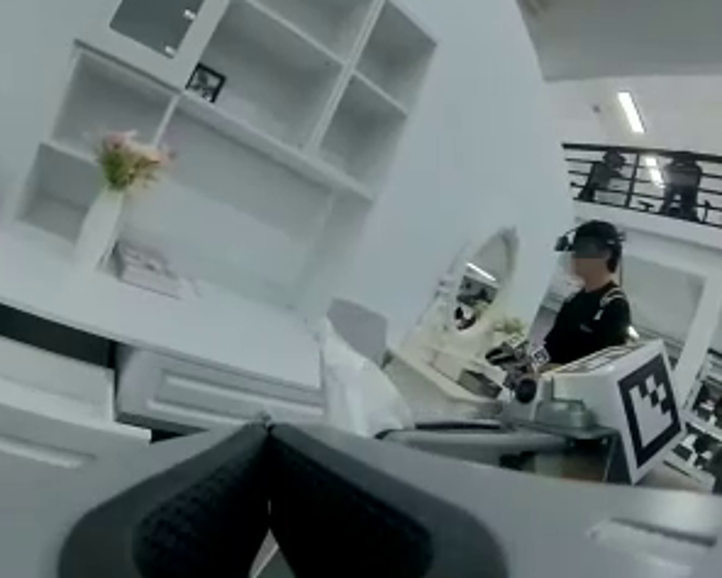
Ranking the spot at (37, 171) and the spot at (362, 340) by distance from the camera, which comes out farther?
The spot at (362, 340)
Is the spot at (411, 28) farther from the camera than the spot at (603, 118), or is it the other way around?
The spot at (603, 118)
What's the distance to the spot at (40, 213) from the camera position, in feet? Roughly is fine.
About 3 feet
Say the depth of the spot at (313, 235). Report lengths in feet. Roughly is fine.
About 5 feet
